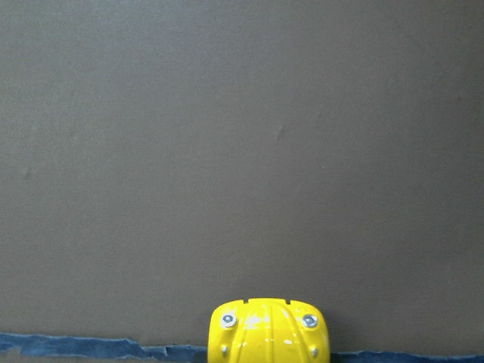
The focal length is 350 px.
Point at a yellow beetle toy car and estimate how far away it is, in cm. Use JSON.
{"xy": [254, 330], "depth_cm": 13.1}
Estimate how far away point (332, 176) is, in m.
0.174
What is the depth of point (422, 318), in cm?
16.7
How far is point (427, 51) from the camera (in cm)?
18.2
